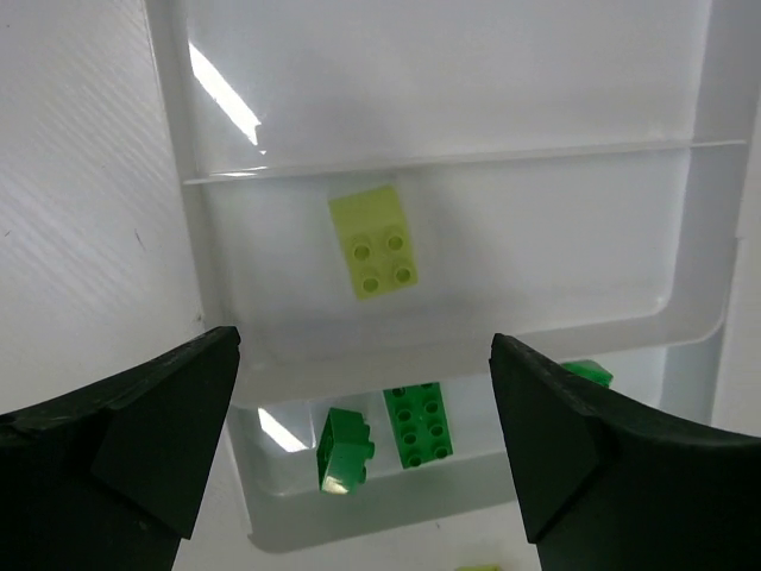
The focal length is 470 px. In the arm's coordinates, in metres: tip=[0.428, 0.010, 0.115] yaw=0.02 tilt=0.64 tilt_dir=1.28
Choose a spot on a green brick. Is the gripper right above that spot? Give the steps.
Green brick: at (345, 449)
Going straight down, the gripper lands at: (328, 272)
Gap right in the image ≈ 0.003 m
Gap up in the image ≈ -0.086 m
Image right, in the arm's axes = (cos(yaw), sin(yaw)) = (cos(0.02), sin(0.02)) = (1.000, 0.020)
Image up, in the arm's axes = (-sin(yaw), cos(yaw)) = (-0.020, 1.000)
Move = gap right × image right + gap up × image up = 0.003 × (1.000, 0.020) + (-0.086) × (-0.020, 1.000) = (0.005, -0.086) m
Target = tip + move = (0.428, 0.010) + (0.005, -0.086) = (0.433, -0.076) m
Distance to move = √(0.005² + (-0.086)²) = 0.086 m
Lined up (within 0.02 m)? 0.086 ≥ 0.02, so no
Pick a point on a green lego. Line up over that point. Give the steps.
Green lego: at (369, 219)
Going straight down, the gripper lands at: (328, 272)
Gap right in the image ≈ 0.018 m
Gap up in the image ≈ 0.029 m
Image right, in the arm's axes = (cos(yaw), sin(yaw)) = (cos(0.02), sin(0.02)) = (1.000, 0.020)
Image up, in the arm's axes = (-sin(yaw), cos(yaw)) = (-0.020, 1.000)
Move = gap right × image right + gap up × image up = 0.018 × (1.000, 0.020) + 0.029 × (-0.020, 1.000) = (0.017, 0.029) m
Target = tip + move = (0.428, 0.010) + (0.017, 0.029) = (0.445, 0.039) m
Distance to move = √(0.017² + 0.029²) = 0.034 m
Lined up before the move (within 0.02 m)? 0.034 ≥ 0.02, so no
